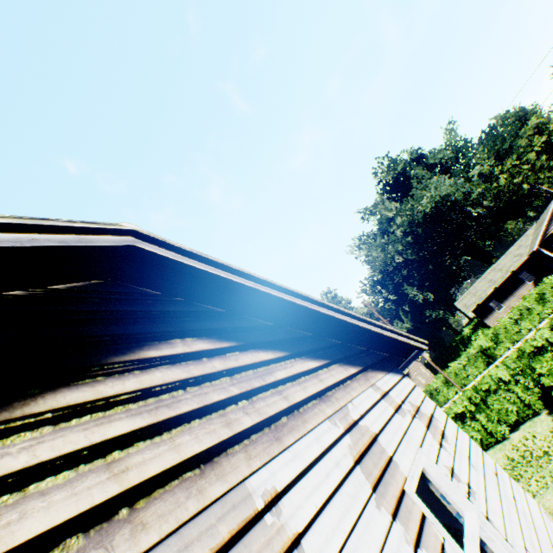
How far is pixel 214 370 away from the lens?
2615mm

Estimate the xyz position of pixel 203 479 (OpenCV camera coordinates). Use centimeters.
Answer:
(-47, 130, 177)

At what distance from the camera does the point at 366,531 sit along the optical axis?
217 centimetres

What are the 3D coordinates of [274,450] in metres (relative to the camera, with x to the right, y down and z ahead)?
(-0.02, 1.43, 2.27)

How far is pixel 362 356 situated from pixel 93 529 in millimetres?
4578

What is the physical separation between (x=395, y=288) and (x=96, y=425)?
198ft

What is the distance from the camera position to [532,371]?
11.5 metres

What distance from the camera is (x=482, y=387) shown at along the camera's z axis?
39.9ft

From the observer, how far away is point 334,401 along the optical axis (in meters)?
3.39

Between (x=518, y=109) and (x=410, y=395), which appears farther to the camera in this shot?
(x=518, y=109)

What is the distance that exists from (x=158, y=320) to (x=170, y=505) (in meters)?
1.55

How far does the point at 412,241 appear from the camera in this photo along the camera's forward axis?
54781 millimetres

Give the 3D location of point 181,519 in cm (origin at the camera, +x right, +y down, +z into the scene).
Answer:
(-53, 135, 154)

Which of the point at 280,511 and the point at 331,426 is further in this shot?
the point at 331,426

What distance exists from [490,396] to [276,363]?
530 inches

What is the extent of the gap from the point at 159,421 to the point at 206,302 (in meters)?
1.65

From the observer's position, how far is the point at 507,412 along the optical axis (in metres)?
11.7

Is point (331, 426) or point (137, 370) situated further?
point (331, 426)

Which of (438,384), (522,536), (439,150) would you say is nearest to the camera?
(522,536)

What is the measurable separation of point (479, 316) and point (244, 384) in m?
46.0

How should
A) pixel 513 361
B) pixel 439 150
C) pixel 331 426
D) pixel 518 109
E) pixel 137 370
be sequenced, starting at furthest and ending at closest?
pixel 439 150 → pixel 518 109 → pixel 513 361 → pixel 331 426 → pixel 137 370

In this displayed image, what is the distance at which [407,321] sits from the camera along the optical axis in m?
54.2

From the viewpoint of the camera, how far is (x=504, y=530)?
328 centimetres
